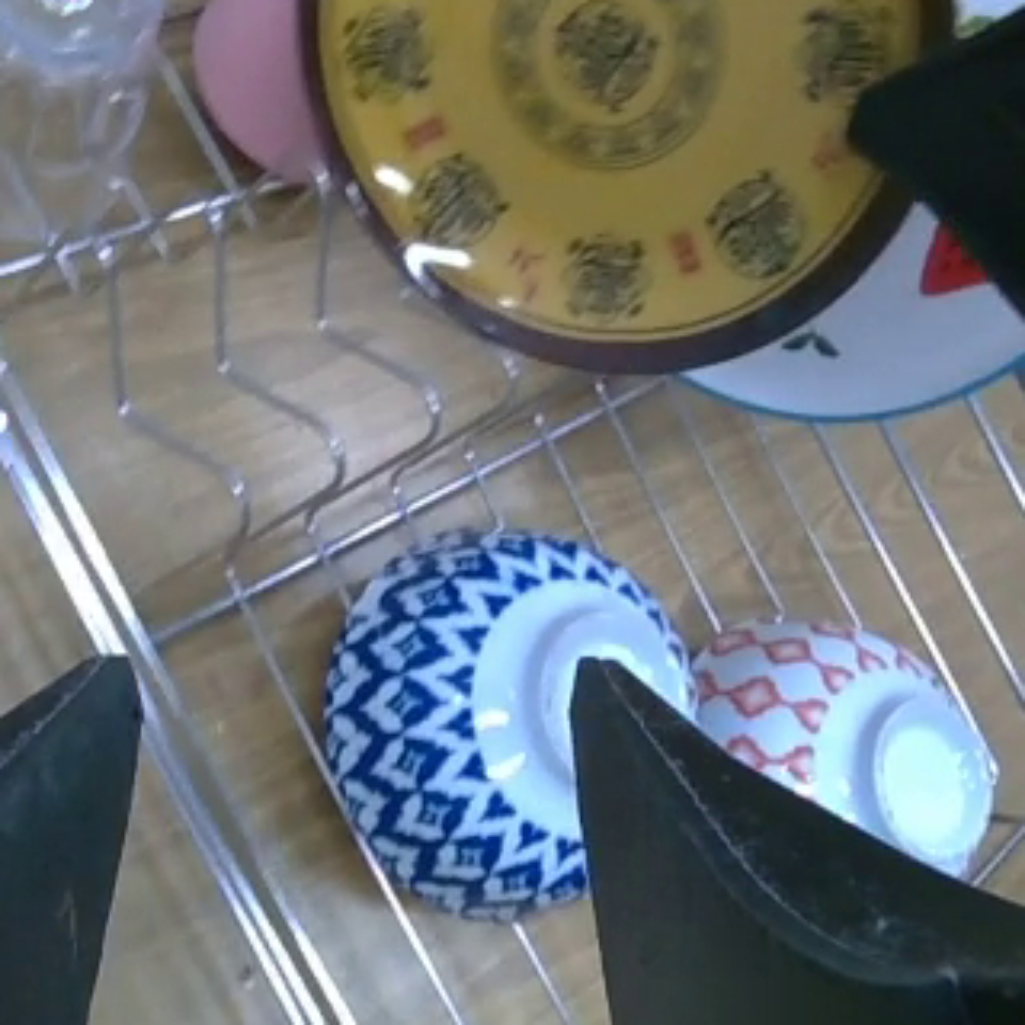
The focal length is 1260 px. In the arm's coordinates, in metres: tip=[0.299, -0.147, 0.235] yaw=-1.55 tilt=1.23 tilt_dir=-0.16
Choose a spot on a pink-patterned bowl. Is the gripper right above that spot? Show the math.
Pink-patterned bowl: pixel (821, 706)
Going straight down, the gripper lands at: (28, 827)
Error right in the picture ~ 0.219 m
Error up in the picture ~ 0.037 m
Picture right, in the arm's axes = (cos(yaw), sin(yaw)) = (cos(-1.55), sin(-1.55)) = (0.021, -1.000)
Picture up, in the arm's axes = (-sin(yaw), cos(yaw)) = (1.000, 0.021)
Move = error right * picture right + error up * picture up = 0.219 * (0.021, -1.000) + 0.037 * (1.000, 0.021) = (0.042, -0.218) m
Goal = tip + move = (0.299, -0.147) + (0.042, -0.218) = (0.341, -0.365) m
Distance to move = sqrt(0.042**2 + (-0.218)**2) = 0.222 m
Lined up (within 0.02 m)? 0.222 >= 0.02, so no
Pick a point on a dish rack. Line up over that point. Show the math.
Dish rack: pixel (216, 389)
Going straight down, the gripper lands at: (28, 827)
Error right in the picture ~ 0.045 m
Error up in the picture ~ 0.135 m
Picture right, in the arm's axes = (cos(yaw), sin(yaw)) = (cos(-1.55), sin(-1.55)) = (0.021, -1.000)
Picture up, in the arm's axes = (-sin(yaw), cos(yaw)) = (1.000, 0.021)
Move = error right * picture right + error up * picture up = 0.045 * (0.021, -1.000) + 0.135 * (1.000, 0.021) = (0.136, -0.042) m
Goal = tip + move = (0.299, -0.147) + (0.136, -0.042) = (0.435, -0.189) m
Distance to move = sqrt(0.136**2 + (-0.042)**2) = 0.142 m
Lined up before moving (within 0.02 m)? 0.142 >= 0.02, so no
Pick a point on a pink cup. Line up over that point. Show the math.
Pink cup: pixel (245, 52)
Going straight down, the gripper lands at: (28, 827)
Error right in the picture ~ 0.031 m
Error up in the picture ~ 0.212 m
Picture right, in the arm's axes = (cos(yaw), sin(yaw)) = (cos(-1.55), sin(-1.55)) = (0.021, -1.000)
Picture up, in the arm's axes = (-sin(yaw), cos(yaw)) = (1.000, 0.021)
Move = error right * picture right + error up * picture up = 0.031 * (0.021, -1.000) + 0.212 * (1.000, 0.021) = (0.213, -0.027) m
Goal = tip + move = (0.299, -0.147) + (0.213, -0.027) = (0.512, -0.174) m
Distance to move = sqrt(0.213**2 + (-0.027)**2) = 0.215 m
Lined up before moving (within 0.02 m)? 0.215 >= 0.02, so no
